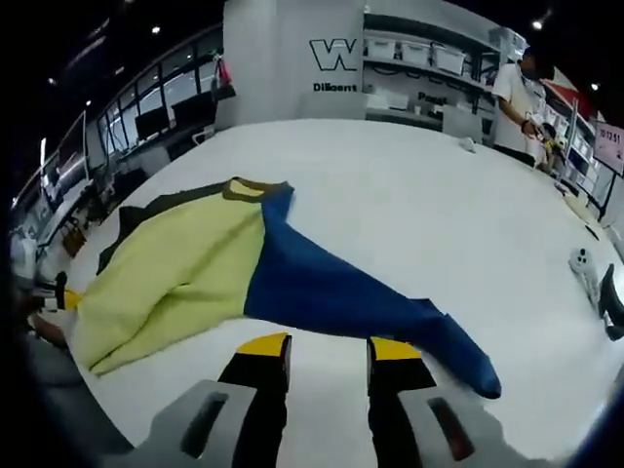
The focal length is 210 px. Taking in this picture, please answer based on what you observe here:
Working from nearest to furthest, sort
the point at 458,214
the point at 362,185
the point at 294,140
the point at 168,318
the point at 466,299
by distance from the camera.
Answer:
the point at 466,299, the point at 168,318, the point at 458,214, the point at 362,185, the point at 294,140

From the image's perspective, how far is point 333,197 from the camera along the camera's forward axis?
27.9 centimetres

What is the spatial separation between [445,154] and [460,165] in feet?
0.171

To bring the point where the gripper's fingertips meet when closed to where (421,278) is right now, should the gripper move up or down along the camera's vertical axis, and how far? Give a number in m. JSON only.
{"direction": "up", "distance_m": 0.024}

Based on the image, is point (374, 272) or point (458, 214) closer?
point (374, 272)

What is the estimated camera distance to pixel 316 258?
19.5cm

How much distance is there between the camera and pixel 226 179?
1.369 feet

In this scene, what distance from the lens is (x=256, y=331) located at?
0.507ft

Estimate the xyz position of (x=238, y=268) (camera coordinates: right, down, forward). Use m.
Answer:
(-0.092, 0.027, 0.209)

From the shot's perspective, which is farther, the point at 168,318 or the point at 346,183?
the point at 346,183

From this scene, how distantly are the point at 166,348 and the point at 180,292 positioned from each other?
0.070 meters

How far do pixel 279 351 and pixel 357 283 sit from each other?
0.101 metres

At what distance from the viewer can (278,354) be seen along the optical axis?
82 millimetres

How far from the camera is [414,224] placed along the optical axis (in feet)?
0.707

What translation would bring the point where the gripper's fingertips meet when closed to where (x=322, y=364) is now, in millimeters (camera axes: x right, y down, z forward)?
(-12, 31, 1)

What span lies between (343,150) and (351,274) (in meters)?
0.323

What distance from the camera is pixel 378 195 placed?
0.875 feet

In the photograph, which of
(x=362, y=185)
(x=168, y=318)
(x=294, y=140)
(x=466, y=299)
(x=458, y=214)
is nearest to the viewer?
(x=466, y=299)

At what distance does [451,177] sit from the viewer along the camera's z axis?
27.6cm

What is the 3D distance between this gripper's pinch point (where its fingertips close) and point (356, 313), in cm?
2.7

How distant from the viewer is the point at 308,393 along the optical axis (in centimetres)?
11.4

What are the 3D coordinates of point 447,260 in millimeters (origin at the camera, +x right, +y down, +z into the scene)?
(120, 17, 173)

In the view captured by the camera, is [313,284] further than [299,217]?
No

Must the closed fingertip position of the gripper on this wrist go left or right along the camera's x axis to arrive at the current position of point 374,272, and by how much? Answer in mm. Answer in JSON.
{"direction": "right", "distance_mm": 35}

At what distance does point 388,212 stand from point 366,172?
0.115 m

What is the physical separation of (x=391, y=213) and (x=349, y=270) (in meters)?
0.102

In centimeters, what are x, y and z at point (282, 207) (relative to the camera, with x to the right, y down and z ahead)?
(-5.6, -4.9, 27.4)
